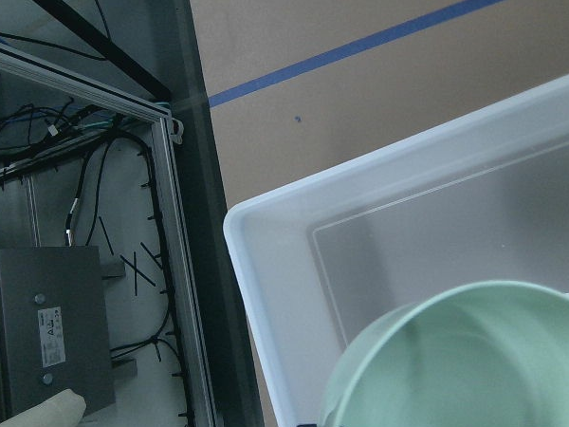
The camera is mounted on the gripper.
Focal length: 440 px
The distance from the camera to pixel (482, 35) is 30 centimetres.
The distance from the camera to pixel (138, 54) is 142 centimetres.
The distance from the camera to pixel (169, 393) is 121 centimetres.
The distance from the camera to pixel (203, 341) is 122 centimetres.
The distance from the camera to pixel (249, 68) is 37 centimetres.
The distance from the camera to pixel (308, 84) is 35 centimetres.
